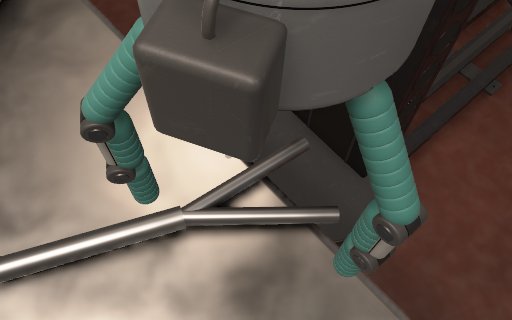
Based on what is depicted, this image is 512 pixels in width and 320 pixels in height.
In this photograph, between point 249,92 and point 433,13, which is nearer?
point 249,92

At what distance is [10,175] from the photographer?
1.094 ft

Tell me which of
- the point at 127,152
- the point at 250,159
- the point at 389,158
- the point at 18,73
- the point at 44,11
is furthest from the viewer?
the point at 44,11

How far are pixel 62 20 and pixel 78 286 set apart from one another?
0.784ft

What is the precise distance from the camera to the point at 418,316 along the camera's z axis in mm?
1133

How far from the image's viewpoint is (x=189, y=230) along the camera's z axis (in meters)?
0.32

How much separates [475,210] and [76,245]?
1.22 meters

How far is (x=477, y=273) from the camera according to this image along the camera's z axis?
118.9 cm

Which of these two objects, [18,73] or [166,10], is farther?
[18,73]

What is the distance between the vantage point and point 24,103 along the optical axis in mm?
365

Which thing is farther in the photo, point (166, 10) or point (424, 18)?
point (424, 18)

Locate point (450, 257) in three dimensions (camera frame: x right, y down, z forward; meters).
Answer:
(0.502, 0.251, 1.209)

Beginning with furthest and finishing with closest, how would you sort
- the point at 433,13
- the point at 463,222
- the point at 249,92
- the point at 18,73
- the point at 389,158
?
the point at 463,222 → the point at 433,13 → the point at 18,73 → the point at 389,158 → the point at 249,92

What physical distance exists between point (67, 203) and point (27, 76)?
0.407 ft

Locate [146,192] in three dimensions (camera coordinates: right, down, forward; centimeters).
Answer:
(-6.2, 1.8, 26.6)

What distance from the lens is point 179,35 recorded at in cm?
10.6

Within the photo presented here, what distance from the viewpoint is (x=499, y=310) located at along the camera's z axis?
1145 millimetres

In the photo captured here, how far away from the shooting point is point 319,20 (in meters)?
0.11

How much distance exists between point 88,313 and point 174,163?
4.53 inches

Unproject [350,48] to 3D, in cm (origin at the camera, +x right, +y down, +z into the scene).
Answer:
(2.5, -3.0, 12.4)

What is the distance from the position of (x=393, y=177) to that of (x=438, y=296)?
111.7cm

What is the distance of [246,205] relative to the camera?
1.073 feet

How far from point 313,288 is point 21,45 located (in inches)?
12.18
